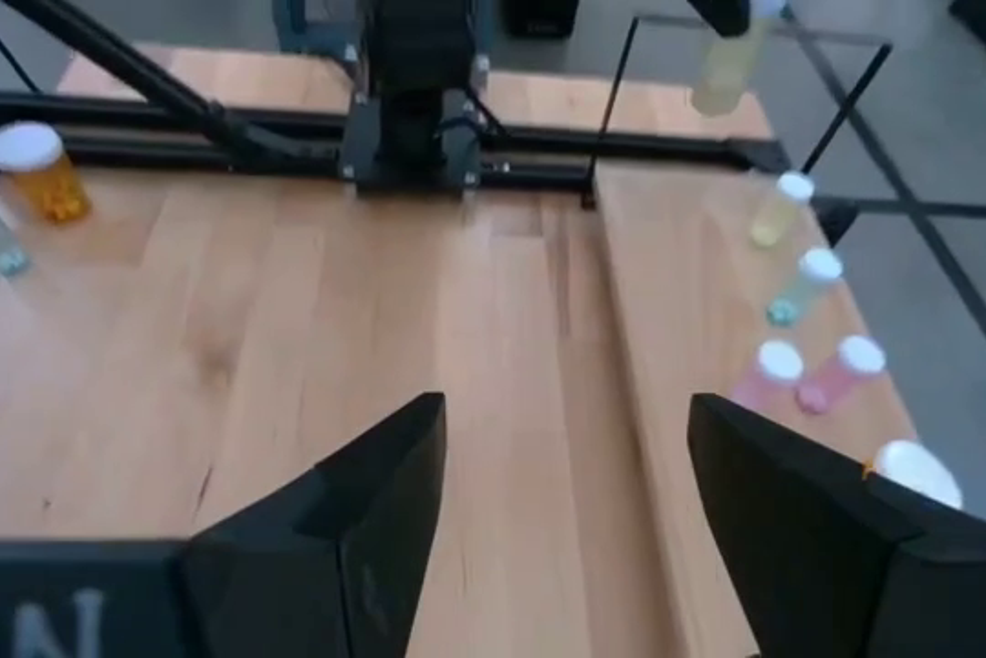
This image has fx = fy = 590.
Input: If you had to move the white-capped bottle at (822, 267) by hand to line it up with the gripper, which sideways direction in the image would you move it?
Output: left
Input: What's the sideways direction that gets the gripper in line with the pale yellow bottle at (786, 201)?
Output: right
